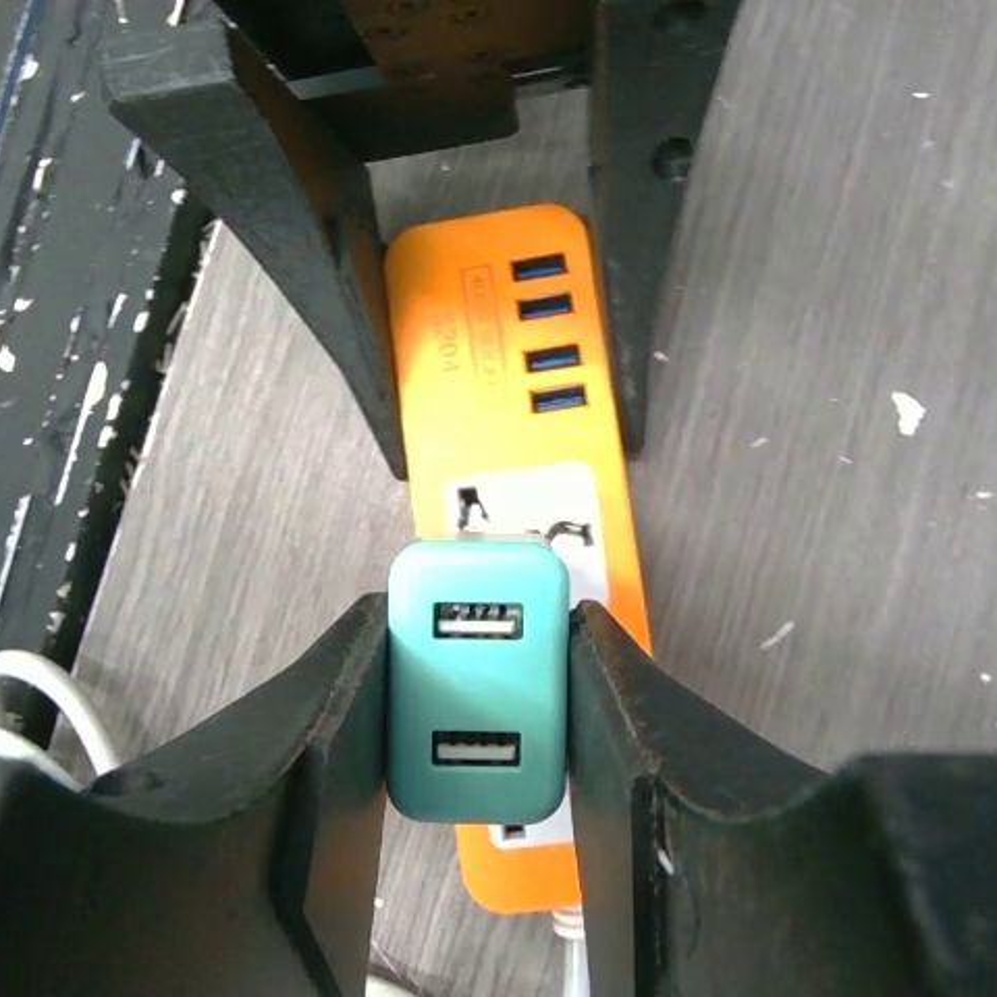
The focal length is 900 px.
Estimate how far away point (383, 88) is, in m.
0.175
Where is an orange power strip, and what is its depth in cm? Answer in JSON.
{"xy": [495, 310], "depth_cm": 20.8}
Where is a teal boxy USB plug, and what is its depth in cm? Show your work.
Pixel: (476, 586)
Endpoints: (476, 821), (479, 536)
Size in the image = √((479 - 476)² + (821 - 536)²) = 285 px
Real size ≈ 4.0 cm
Depth = focal length × real size / size in the image = 900 × 4.0 / 285 = 12.6 cm
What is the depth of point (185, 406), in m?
0.245
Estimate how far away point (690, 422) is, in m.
0.229
